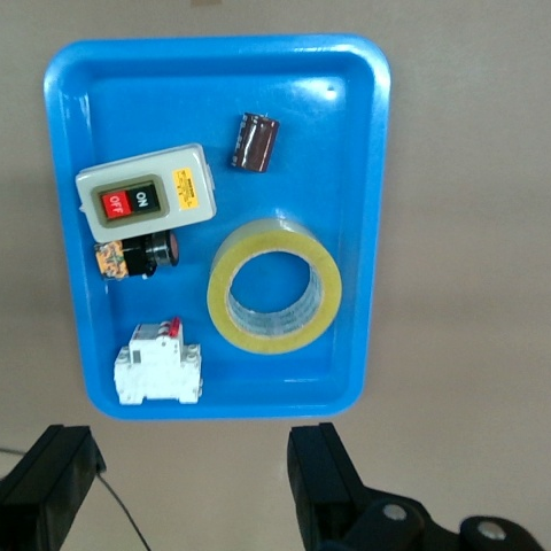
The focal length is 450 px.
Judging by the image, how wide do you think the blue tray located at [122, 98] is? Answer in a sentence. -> The real-world width of the blue tray located at [122, 98] is close to 26.3 centimeters.
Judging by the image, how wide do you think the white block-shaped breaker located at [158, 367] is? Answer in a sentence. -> The real-world width of the white block-shaped breaker located at [158, 367] is close to 7.8 centimeters.
